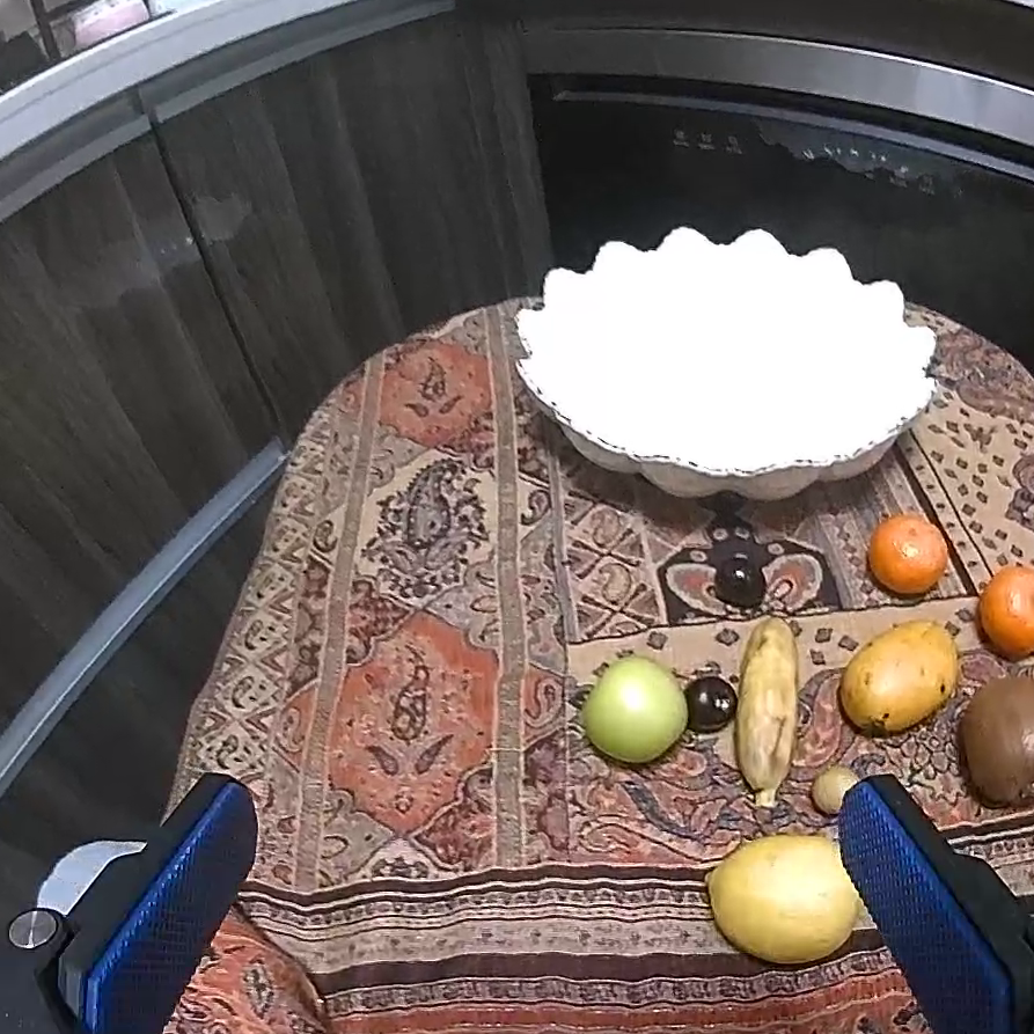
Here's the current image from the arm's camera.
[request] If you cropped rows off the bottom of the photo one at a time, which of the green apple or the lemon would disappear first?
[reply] the lemon
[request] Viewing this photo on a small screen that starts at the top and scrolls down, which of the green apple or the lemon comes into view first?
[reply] the green apple
